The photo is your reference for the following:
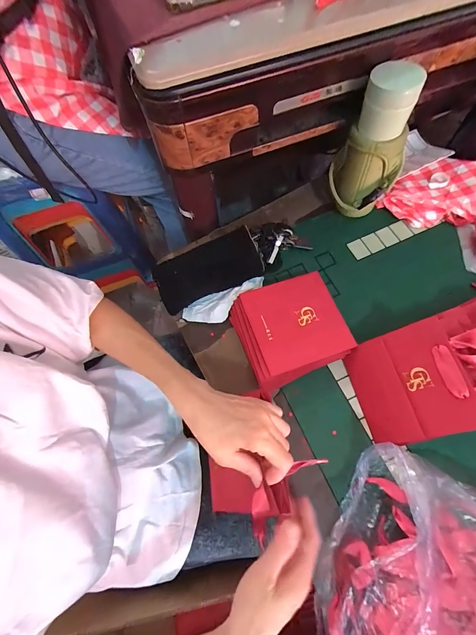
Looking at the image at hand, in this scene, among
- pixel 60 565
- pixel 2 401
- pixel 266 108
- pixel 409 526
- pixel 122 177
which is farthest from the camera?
pixel 122 177

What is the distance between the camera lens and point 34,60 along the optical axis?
0.46 meters

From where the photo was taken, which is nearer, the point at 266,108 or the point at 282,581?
the point at 282,581

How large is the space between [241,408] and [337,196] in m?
0.43

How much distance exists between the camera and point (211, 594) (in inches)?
16.69

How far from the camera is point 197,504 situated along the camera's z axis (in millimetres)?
451

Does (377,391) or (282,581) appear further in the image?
(377,391)

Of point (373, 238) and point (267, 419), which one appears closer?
point (267, 419)

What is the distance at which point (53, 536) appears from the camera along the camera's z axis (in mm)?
269

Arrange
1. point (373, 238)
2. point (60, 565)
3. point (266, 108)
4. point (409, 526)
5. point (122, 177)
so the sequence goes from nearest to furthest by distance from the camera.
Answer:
point (60, 565) < point (409, 526) < point (266, 108) < point (373, 238) < point (122, 177)

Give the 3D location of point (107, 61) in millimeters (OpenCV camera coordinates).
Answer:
(-317, -622, 691)

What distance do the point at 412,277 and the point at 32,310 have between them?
565 millimetres

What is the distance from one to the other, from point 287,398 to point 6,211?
2.446ft

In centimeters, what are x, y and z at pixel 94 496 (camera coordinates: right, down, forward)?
(-17.5, 21.8, 34.7)

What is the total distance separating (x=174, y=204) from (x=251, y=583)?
0.69m

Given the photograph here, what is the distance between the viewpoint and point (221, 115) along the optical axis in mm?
362

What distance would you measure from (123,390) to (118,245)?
0.52 meters

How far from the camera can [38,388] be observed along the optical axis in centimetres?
27.6

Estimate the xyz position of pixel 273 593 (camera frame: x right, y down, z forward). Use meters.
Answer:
(0.034, 0.265, 0.274)

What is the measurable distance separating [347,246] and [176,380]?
397 millimetres

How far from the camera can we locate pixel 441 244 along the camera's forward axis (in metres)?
0.52

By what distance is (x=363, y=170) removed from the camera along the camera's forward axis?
1.506 feet

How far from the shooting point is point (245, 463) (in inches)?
12.45
